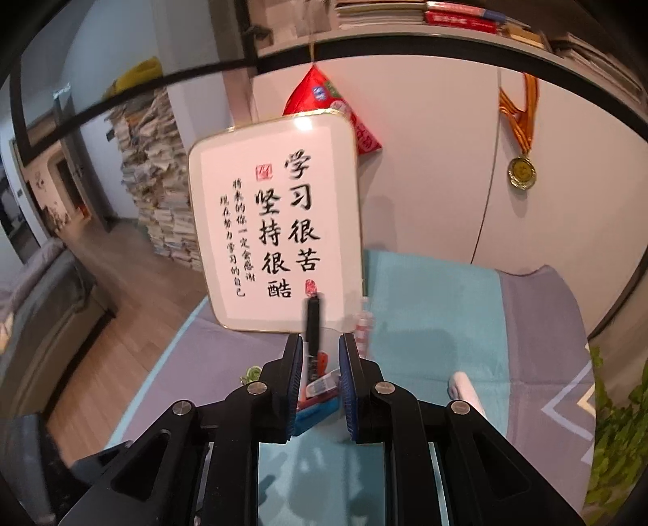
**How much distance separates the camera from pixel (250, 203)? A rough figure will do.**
10 inches.

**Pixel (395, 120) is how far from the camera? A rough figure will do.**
15 inches.

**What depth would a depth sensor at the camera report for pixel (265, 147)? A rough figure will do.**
9 inches.

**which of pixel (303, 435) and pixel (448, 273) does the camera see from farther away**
Pixel (448, 273).

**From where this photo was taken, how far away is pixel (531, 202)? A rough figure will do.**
14 inches.

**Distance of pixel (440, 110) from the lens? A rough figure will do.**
13 inches.

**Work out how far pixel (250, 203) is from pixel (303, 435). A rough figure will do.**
10 inches.

